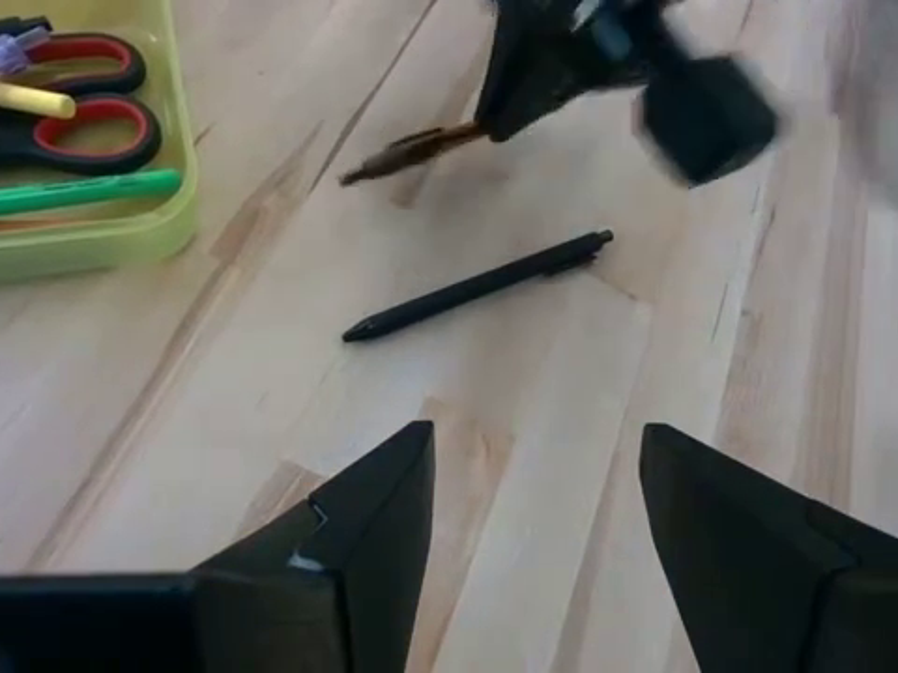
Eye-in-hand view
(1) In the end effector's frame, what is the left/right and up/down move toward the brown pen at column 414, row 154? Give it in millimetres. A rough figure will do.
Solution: 46 millimeters to the left; 41 millimeters up
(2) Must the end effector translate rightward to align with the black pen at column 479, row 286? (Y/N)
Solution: N
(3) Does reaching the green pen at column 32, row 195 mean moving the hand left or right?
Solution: left
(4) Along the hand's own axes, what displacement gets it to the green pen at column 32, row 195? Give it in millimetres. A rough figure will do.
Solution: 183 millimeters to the left; 30 millimeters up; 137 millimeters forward
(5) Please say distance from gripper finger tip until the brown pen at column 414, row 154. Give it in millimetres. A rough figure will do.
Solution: roughly 231 millimeters
